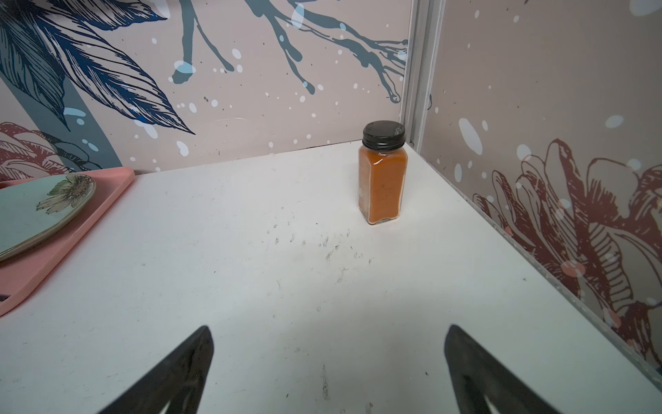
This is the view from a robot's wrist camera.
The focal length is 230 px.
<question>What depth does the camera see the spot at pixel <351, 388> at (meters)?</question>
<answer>about 0.166 m</answer>
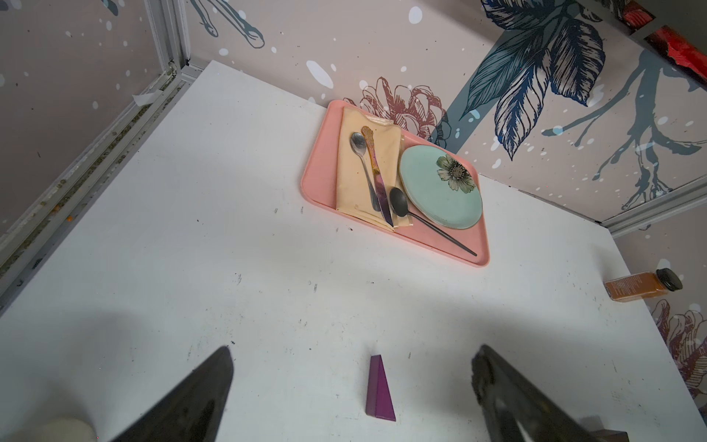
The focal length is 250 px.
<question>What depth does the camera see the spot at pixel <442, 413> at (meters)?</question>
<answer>about 0.326 m</answer>
